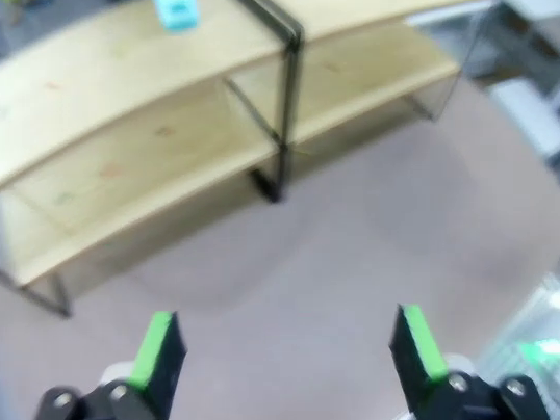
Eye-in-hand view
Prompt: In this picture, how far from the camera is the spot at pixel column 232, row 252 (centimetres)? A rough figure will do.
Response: 62

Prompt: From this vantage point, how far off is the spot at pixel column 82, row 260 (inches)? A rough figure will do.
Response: 23

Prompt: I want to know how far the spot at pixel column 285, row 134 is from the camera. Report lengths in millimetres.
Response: 490

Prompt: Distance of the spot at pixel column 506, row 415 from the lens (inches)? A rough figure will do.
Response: 3

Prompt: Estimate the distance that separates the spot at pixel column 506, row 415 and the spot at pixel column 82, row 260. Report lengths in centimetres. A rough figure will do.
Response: 65

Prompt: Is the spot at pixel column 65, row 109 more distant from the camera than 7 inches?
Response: Yes

